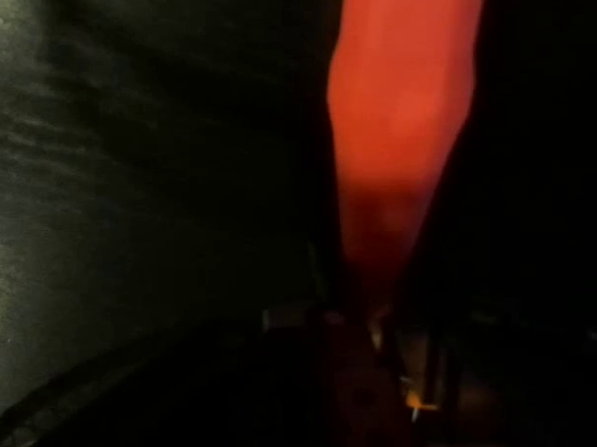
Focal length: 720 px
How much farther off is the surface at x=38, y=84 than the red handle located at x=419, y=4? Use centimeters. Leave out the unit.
3.3

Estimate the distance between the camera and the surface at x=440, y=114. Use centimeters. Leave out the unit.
13.3

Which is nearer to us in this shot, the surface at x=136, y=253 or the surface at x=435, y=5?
surface at x=435, y=5

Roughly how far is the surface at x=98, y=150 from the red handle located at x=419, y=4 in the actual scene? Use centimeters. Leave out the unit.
8.1

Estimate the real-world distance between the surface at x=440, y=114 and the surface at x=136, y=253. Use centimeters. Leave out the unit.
8.6

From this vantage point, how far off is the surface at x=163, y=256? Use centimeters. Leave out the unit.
18.0

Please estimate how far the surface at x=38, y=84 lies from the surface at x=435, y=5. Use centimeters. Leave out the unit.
8.8

